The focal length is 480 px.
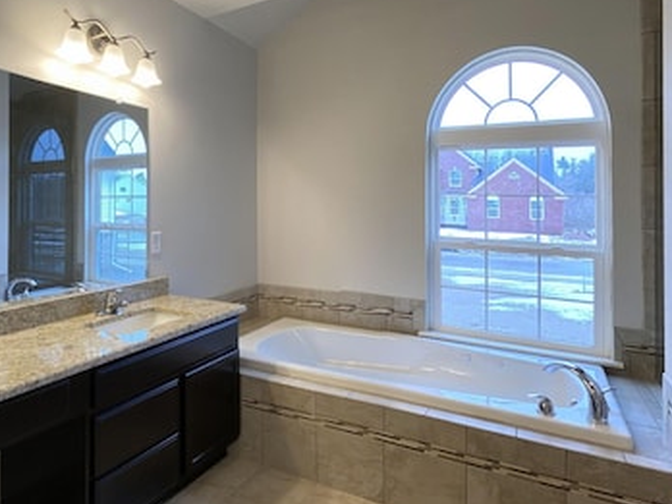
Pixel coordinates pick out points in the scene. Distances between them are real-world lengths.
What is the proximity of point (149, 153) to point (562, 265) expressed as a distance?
2.48 m

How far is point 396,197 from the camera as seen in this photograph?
131 inches

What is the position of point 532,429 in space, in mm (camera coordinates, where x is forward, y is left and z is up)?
(2086, -755, -712)

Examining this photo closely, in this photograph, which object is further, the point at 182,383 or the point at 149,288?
the point at 149,288

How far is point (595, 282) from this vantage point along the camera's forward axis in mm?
3036

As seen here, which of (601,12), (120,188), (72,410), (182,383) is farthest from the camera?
(601,12)

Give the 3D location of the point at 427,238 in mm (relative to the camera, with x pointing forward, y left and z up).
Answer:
(3298, -561, 85)

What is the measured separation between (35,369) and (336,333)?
214 cm

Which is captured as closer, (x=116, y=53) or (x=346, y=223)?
(x=116, y=53)

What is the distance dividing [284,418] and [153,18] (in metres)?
2.30

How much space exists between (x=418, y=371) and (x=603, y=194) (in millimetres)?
1451

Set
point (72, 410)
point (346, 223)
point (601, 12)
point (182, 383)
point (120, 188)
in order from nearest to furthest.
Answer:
point (72, 410) < point (182, 383) < point (120, 188) < point (601, 12) < point (346, 223)

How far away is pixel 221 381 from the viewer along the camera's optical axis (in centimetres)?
231

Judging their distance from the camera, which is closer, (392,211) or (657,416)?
(657,416)

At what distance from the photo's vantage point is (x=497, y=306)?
10.6ft

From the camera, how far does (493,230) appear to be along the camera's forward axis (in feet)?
10.6

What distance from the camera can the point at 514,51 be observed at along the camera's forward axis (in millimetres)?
3079

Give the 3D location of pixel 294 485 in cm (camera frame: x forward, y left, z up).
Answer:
(229, 21, -112)

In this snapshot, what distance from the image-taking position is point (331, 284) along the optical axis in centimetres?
353

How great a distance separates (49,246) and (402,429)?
1802mm

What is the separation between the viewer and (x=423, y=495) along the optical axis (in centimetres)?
215

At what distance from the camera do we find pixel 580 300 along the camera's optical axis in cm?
308

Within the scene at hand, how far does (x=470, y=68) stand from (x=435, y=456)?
89.8 inches
